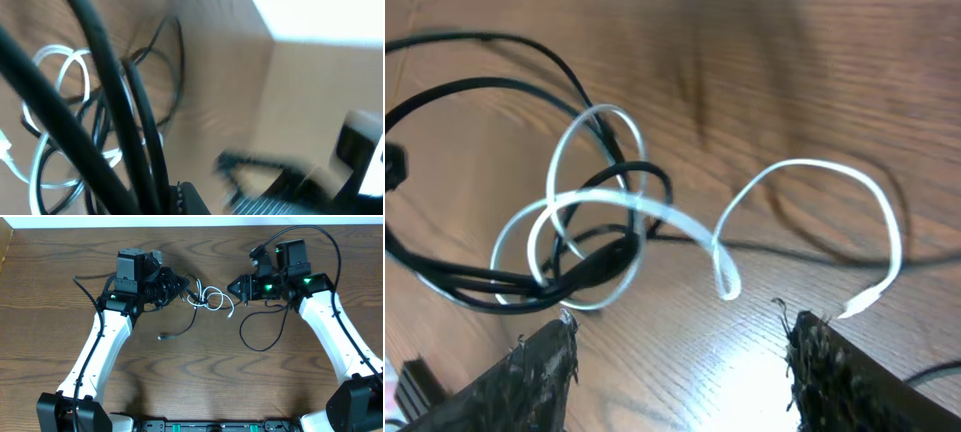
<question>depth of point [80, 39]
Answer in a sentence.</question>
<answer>Looking through the camera, point [80, 39] is about 0.315 m away.</answer>
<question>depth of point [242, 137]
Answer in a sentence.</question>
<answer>Looking through the camera, point [242, 137] is about 0.921 m away.</answer>
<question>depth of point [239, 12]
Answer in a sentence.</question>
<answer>Looking through the camera, point [239, 12] is about 0.701 m away.</answer>
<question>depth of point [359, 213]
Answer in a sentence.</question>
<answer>Looking through the camera, point [359, 213] is about 0.220 m away.</answer>
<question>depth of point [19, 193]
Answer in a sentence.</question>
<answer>Looking through the camera, point [19, 193] is about 0.291 m away.</answer>
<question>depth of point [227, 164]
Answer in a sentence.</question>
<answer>Looking through the camera, point [227, 164] is about 0.250 m away.</answer>
